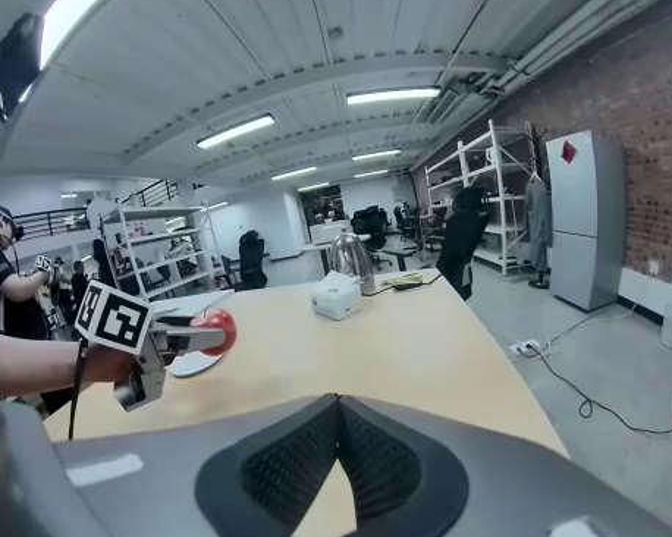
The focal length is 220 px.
**how far is the spot at [236, 204] from the spot at [320, 140] in real life
[feet] No need to be exact.**
about 9 feet

**Quick one: how much further out is the spot at [236, 204] than the spot at [367, 367] (feet)? No need to be exact.**
about 16 feet

**How far away does the spot at [320, 140] sit from the point where this was shot (feet)? No need to be exact.**
about 14 feet

**Tell me by how much the spot at [234, 104] is farther from the camera than the spot at [369, 345]. [feet] No need to be exact.**
about 6 feet

**Work out which of the spot at [261, 140] and the spot at [489, 395] is closer to the camera.**
the spot at [489, 395]

**How far do you reckon the spot at [261, 140] is from the spot at [489, 395] (feet)? No need to be exact.**
about 16 feet

